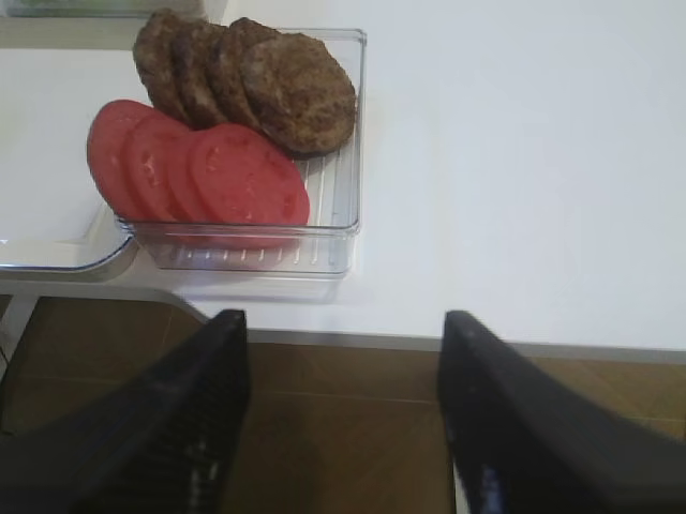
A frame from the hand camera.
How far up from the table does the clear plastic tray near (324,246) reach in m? 0.047
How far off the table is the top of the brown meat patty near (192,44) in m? 0.074
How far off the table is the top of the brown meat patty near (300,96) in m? 0.066
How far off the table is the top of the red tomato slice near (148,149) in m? 0.068
